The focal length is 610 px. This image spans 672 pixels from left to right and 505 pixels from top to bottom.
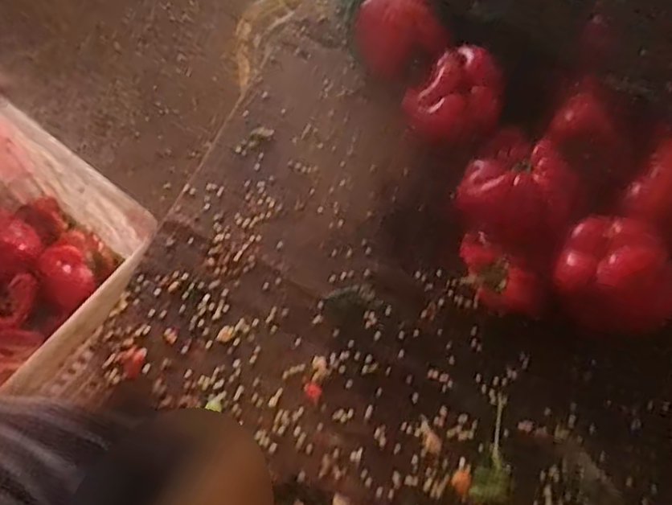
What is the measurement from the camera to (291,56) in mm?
705

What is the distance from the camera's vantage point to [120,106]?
46.37 inches

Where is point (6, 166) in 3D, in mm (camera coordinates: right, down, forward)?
(-496, -130, 920)

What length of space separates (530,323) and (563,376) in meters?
0.056

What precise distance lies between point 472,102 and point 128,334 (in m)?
0.398

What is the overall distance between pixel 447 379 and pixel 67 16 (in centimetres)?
118.8

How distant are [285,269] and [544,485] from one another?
0.299 m

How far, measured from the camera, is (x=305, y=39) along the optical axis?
2.352 ft

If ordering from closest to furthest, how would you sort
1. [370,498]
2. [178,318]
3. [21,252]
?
[370,498], [178,318], [21,252]

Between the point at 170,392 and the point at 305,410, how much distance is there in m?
0.120

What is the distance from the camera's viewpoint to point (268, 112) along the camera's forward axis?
0.672 m

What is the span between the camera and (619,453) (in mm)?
537

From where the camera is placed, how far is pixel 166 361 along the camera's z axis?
548mm

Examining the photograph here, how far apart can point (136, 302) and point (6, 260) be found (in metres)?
0.416

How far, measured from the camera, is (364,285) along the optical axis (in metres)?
0.586

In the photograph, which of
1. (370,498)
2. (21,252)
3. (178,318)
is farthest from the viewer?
(21,252)

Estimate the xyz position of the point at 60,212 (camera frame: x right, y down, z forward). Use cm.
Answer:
(-44.6, -6.4, 98.9)

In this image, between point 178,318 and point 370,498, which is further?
point 178,318

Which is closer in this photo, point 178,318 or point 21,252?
point 178,318

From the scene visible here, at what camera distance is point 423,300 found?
582 mm

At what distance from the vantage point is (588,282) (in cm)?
51.3

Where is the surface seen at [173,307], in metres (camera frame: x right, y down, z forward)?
(-0.152, 0.051, 0.569)
